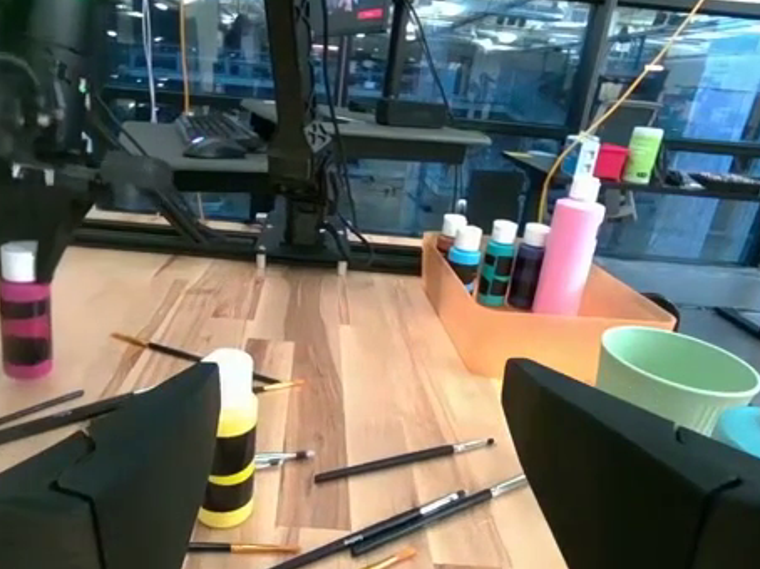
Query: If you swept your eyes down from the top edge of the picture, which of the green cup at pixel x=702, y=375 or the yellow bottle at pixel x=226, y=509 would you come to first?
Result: the green cup
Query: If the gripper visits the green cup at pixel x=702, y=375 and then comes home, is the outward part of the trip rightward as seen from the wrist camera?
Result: yes
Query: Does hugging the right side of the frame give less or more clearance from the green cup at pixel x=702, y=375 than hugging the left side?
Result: less
